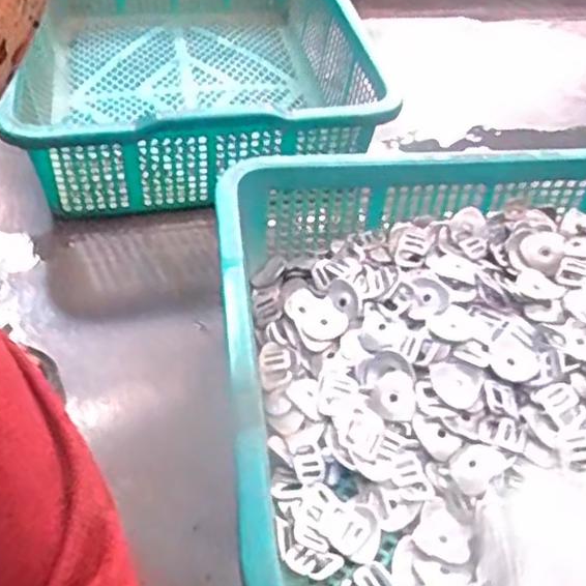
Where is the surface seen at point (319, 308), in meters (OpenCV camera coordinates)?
(0.021, 0.012, 0.564)

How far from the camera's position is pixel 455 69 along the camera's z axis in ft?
3.349

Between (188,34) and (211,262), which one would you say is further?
(188,34)

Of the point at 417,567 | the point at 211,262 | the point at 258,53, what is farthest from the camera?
the point at 258,53

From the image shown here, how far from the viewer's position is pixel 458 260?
58.0 cm

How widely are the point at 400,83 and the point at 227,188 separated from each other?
657mm

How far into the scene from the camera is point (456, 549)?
1.547ft

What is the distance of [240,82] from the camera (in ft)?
2.790

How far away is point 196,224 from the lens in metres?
0.686

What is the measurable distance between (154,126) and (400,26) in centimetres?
55.8

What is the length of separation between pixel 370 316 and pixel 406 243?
3.21 inches

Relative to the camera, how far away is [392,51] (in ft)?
3.460

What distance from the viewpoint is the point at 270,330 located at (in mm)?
567

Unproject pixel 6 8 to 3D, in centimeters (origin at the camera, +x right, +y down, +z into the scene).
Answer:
(-14.1, -13.9, 33.0)

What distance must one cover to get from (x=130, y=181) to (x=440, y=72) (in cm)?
58.5

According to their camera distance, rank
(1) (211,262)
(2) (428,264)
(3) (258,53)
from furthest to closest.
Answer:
(3) (258,53) → (1) (211,262) → (2) (428,264)

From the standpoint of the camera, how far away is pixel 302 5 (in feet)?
3.156

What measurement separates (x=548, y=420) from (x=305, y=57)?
0.591m

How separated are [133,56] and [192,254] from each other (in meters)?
0.355

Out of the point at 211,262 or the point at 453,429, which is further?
the point at 211,262

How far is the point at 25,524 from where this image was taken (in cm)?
20.3

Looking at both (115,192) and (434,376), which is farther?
(115,192)

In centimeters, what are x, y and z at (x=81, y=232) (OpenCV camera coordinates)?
(-20.6, -5.9, 67.2)
